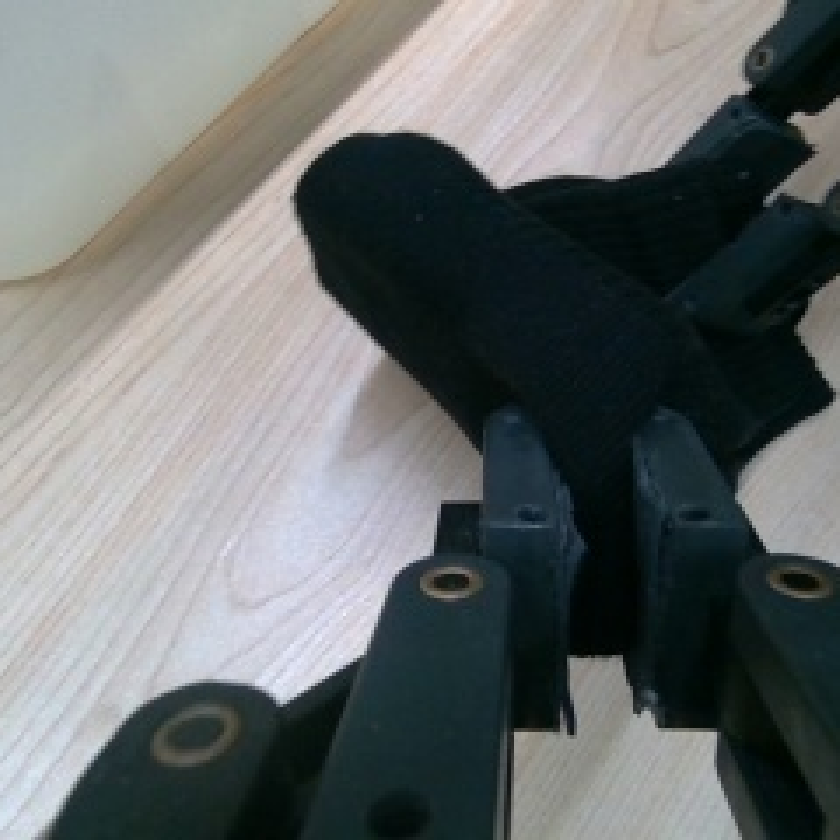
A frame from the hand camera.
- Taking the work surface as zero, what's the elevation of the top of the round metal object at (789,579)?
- 117 mm
